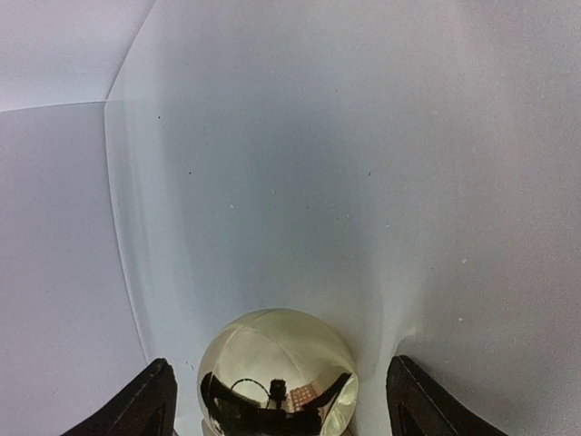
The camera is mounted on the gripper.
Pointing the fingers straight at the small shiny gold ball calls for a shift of 0 centimeters to the left and 1 centimeter up.
